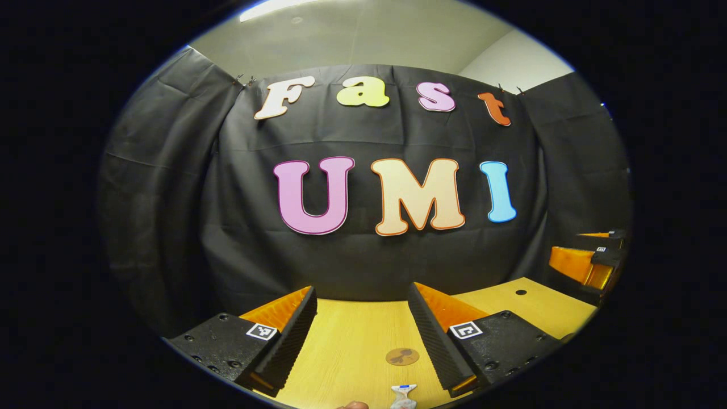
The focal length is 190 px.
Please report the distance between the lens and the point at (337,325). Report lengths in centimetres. around 47.1 centimetres
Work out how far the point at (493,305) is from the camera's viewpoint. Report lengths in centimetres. around 43.1 centimetres
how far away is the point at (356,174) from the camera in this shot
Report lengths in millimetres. around 647 millimetres
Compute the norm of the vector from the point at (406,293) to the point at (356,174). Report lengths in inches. around 22.1 inches
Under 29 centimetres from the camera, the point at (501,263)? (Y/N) N
